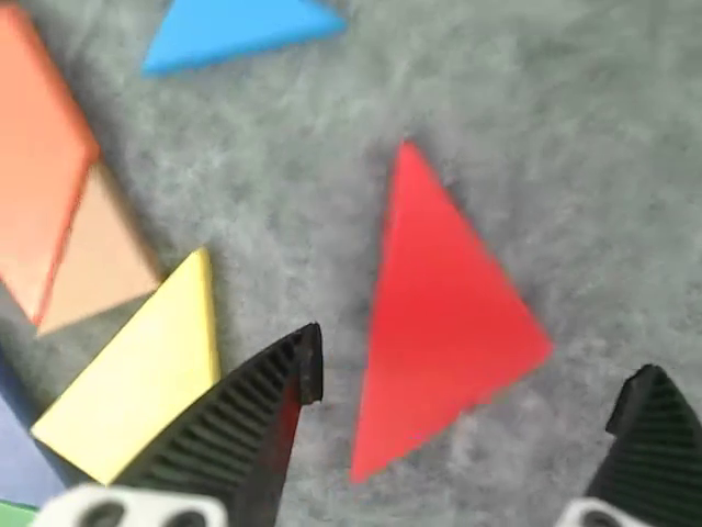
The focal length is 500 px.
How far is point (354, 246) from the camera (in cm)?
13.5
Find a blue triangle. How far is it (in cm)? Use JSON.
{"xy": [203, 32], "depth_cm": 11.5}
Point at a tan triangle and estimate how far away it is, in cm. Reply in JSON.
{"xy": [105, 269], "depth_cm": 12.7}
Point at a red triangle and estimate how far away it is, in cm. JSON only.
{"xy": [454, 334], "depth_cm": 13.6}
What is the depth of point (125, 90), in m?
0.125
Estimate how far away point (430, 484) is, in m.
0.151
